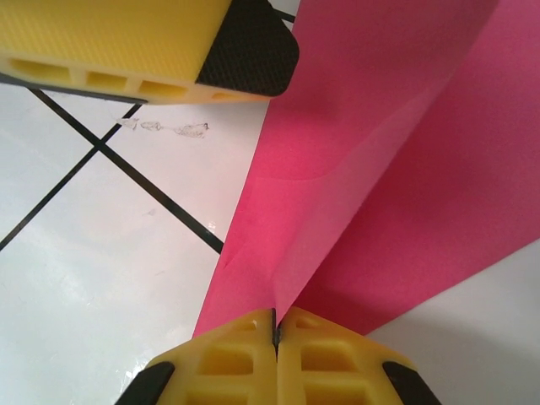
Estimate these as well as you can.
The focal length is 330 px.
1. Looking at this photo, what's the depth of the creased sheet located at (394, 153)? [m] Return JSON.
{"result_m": 0.113}
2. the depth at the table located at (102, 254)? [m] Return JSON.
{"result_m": 0.127}
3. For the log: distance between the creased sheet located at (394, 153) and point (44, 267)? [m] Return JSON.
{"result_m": 0.140}
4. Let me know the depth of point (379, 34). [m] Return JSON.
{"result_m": 0.133}
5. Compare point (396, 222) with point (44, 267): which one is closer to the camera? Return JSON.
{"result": "point (396, 222)"}
